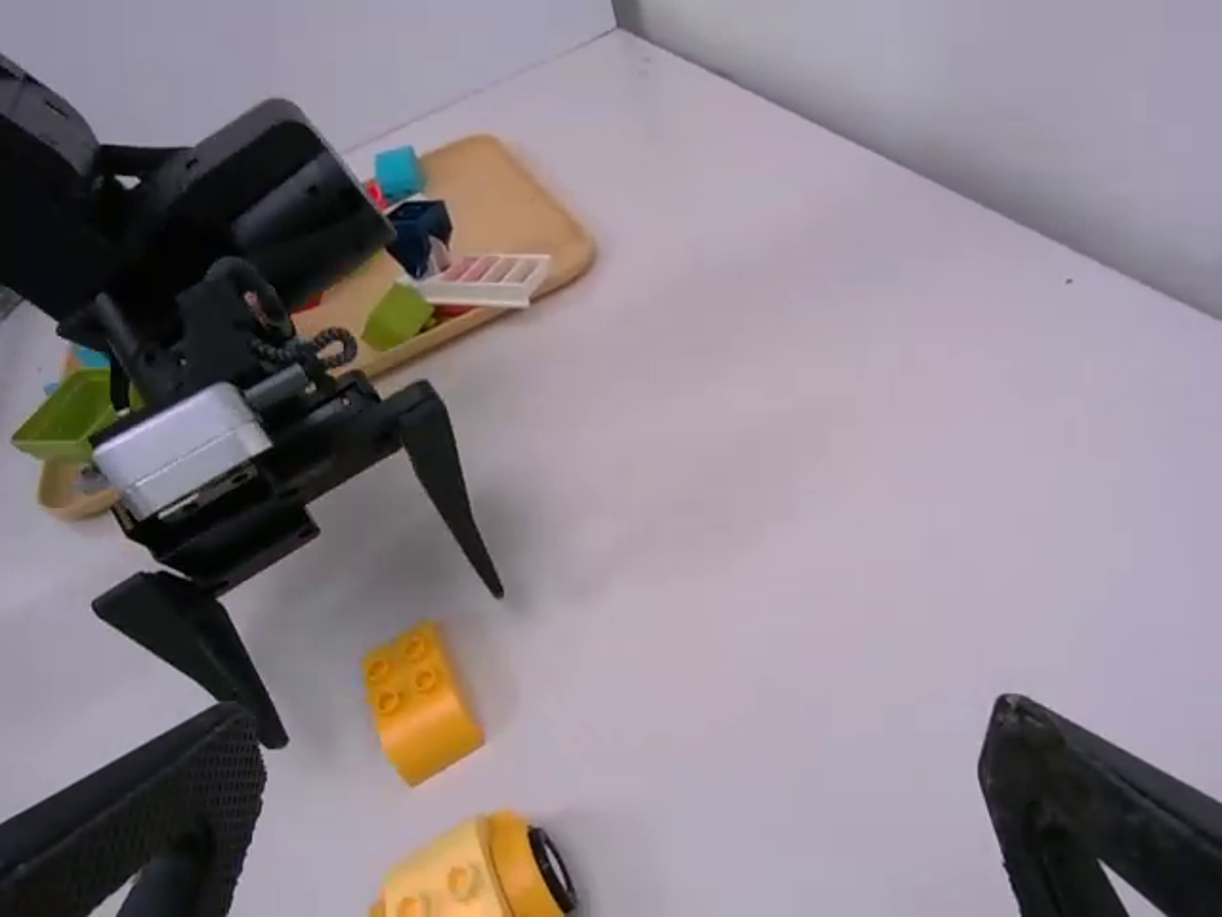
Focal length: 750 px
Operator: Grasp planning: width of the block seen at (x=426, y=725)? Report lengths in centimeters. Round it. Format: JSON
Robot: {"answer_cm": 3}
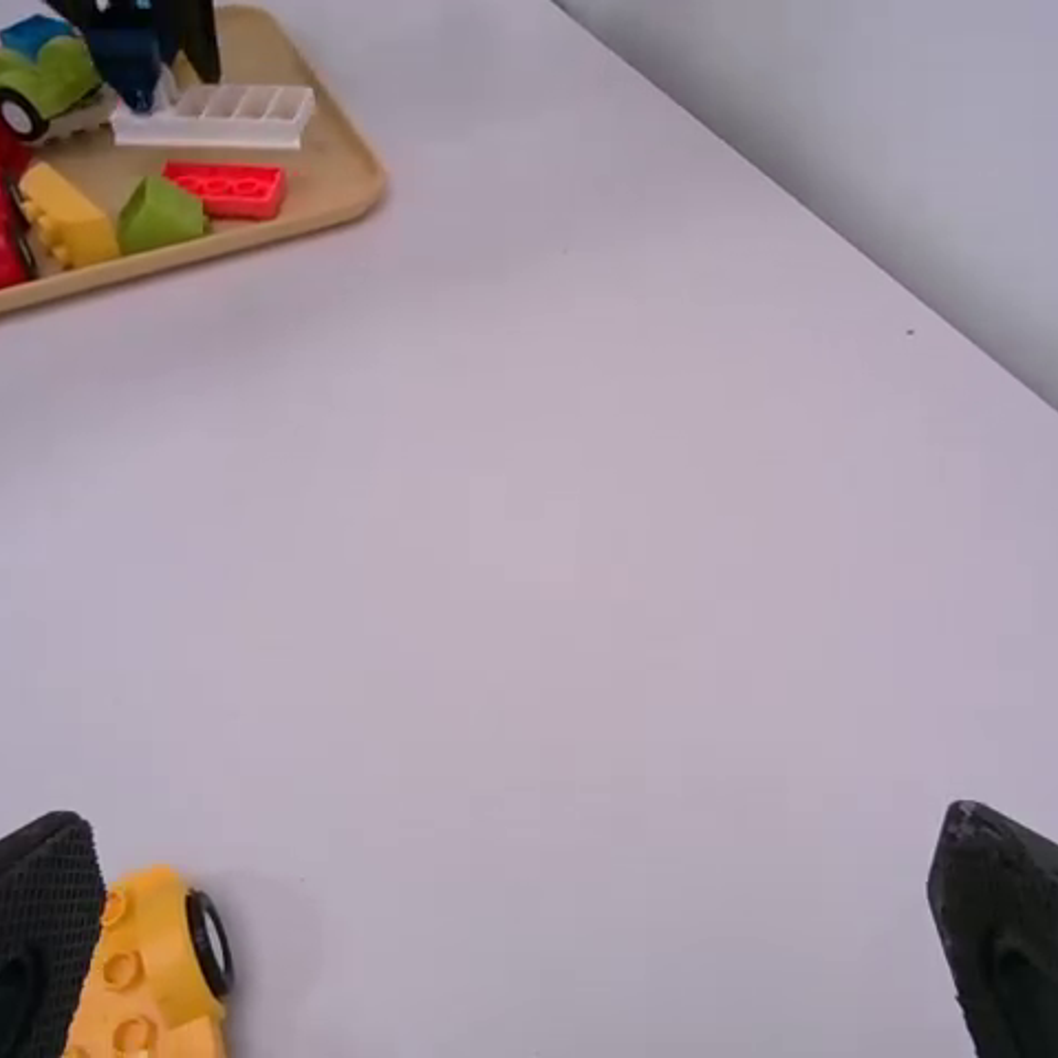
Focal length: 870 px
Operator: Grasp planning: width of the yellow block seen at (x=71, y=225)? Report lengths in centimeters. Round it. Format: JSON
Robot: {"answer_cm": 3}
